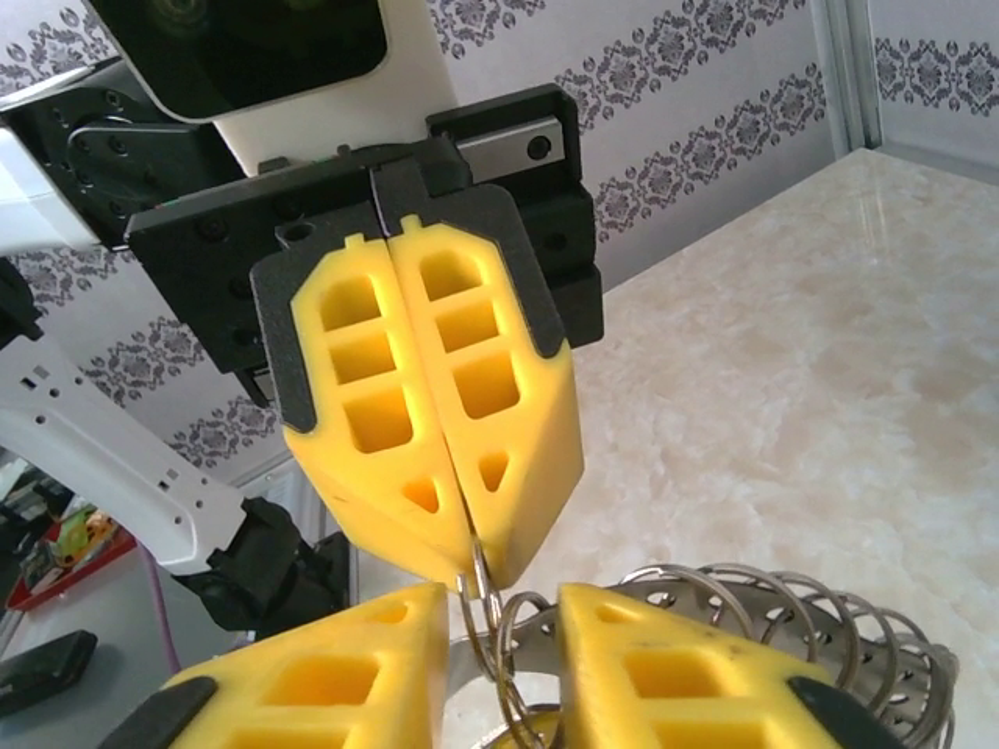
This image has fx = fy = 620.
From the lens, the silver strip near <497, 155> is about 14.5 centimetres away.
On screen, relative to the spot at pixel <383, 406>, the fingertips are lower.
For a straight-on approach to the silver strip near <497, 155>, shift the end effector 0.1 centimetres to the left and 5.7 centimetres up.
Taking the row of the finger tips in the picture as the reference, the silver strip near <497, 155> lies above it.
